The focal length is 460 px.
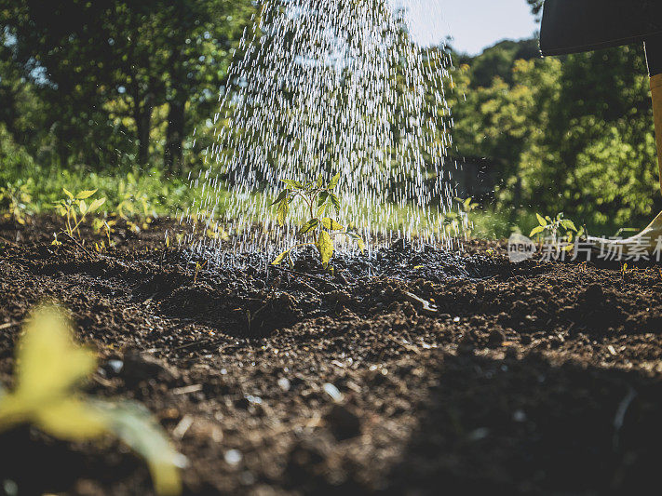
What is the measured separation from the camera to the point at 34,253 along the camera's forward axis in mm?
2251

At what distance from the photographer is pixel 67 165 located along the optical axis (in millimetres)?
6704

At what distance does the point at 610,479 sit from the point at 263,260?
1.79m

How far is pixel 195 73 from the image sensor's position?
727 centimetres

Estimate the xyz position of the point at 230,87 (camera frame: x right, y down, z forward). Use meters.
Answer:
(-1.58, -2.52, 7.31)

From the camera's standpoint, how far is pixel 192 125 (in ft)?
27.2

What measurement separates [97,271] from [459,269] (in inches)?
65.0

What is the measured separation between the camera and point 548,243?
268 centimetres

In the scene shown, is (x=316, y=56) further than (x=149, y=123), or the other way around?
(x=149, y=123)

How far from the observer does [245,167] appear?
22.1 feet

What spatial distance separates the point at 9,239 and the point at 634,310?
3012 millimetres

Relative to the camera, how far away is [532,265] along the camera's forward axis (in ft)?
7.28

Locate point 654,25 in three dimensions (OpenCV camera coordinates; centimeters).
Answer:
(142, -98, 200)

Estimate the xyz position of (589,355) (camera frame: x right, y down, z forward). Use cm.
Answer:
(67, 28, 119)

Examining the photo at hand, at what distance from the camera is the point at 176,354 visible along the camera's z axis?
1.31 metres

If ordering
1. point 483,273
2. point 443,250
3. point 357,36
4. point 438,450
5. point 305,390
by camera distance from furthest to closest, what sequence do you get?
point 357,36, point 443,250, point 483,273, point 305,390, point 438,450

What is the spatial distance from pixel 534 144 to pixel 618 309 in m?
10.6

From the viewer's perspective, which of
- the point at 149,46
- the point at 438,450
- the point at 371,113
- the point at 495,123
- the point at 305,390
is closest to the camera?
the point at 438,450

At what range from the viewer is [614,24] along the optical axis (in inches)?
84.2

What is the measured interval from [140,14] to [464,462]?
7370 millimetres

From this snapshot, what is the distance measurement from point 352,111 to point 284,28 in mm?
1497

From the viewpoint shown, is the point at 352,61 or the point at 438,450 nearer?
the point at 438,450

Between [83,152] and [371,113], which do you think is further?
[83,152]
